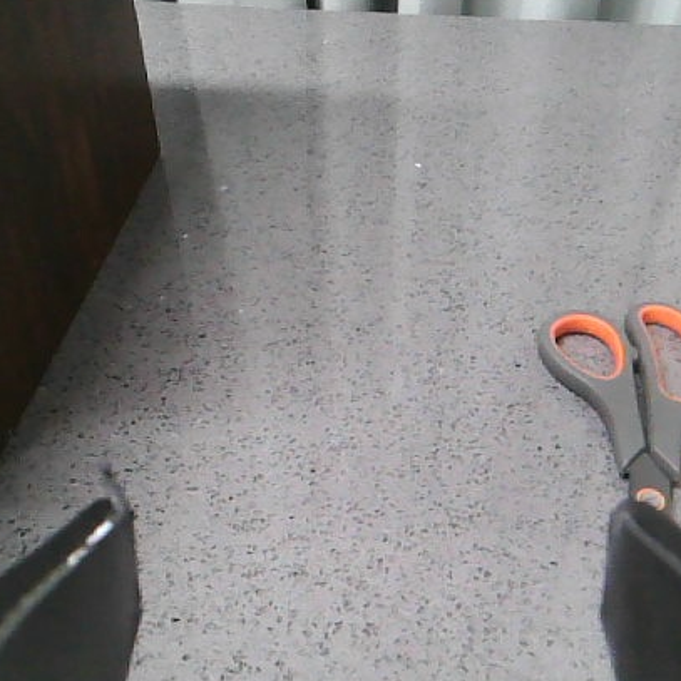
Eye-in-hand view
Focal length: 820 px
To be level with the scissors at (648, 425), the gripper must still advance 7.9 in.
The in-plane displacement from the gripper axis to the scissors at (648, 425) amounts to 4.4 in right and 3.3 in down.
